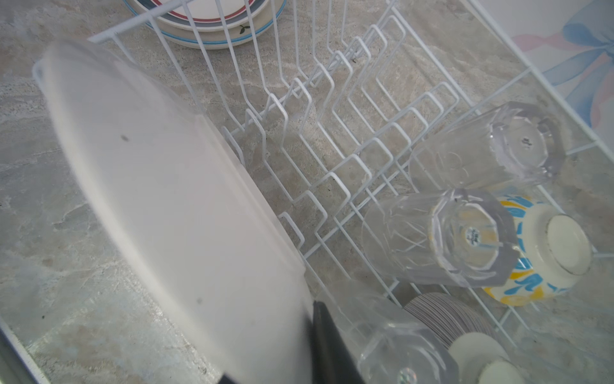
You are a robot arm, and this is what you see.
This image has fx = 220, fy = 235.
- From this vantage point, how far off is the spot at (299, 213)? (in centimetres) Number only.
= 25.1
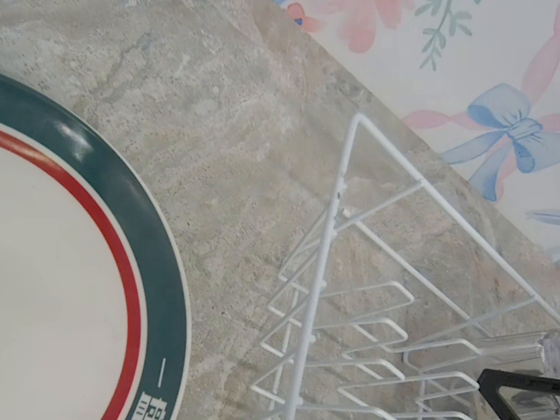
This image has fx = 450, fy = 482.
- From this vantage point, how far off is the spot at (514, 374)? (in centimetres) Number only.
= 31.9
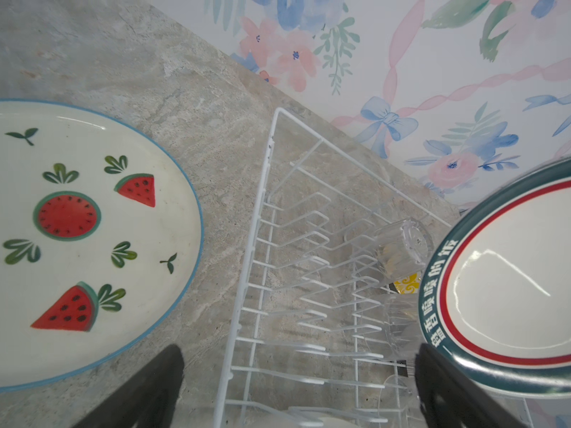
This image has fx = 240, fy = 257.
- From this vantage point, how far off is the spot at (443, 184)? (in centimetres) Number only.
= 68.4
